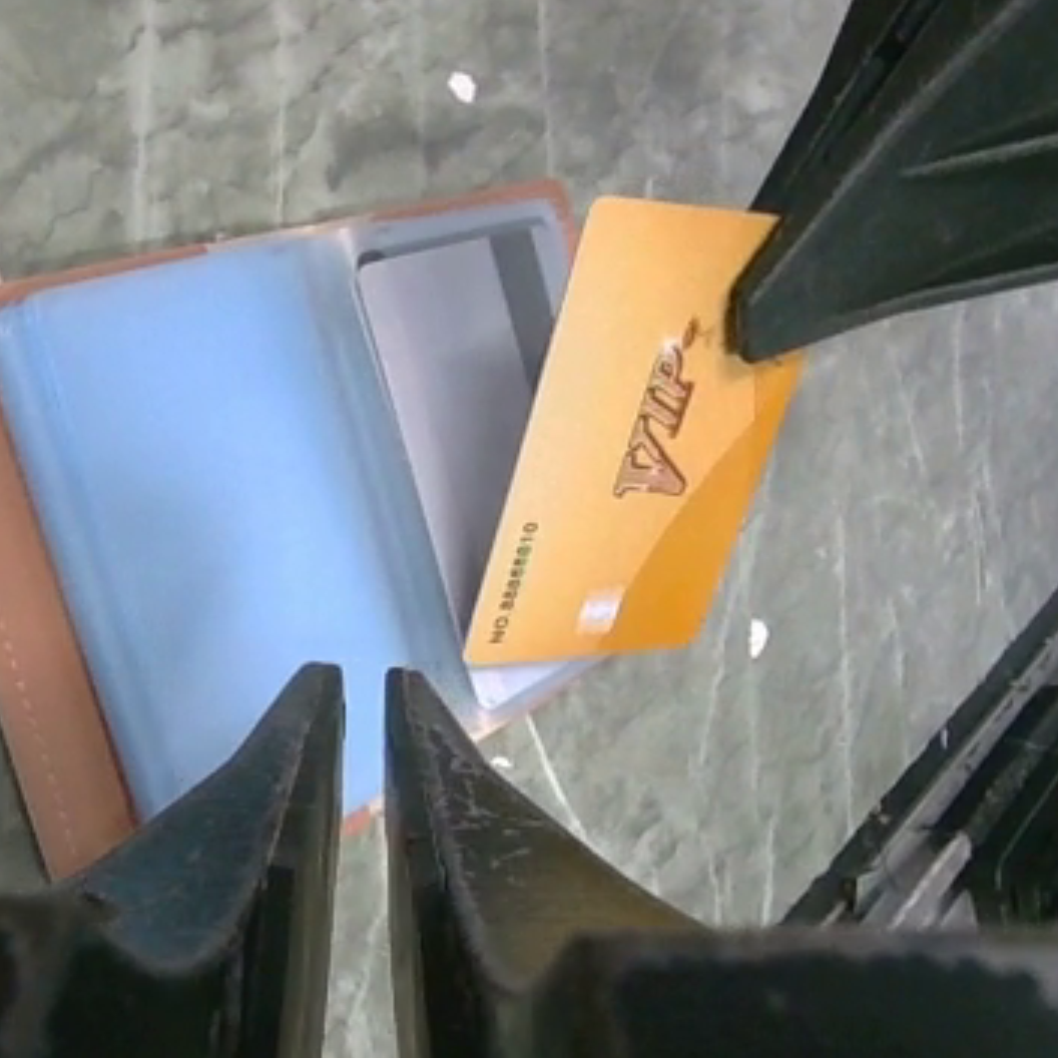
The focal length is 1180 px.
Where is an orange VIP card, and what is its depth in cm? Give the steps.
Pixel: (653, 428)
Opposite edges: (589, 653), (716, 211)
Size in pixels = sqrt((716 - 589)^2 + (653 - 211)^2) = 460 px
Real size ≈ 8.2 cm
Distance from the camera = focal length * real size / size in pixels = 1180 * 8.2 / 460 = 21.0 cm
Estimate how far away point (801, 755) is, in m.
0.32
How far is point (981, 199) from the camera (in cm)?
19.2
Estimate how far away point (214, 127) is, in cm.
20.4
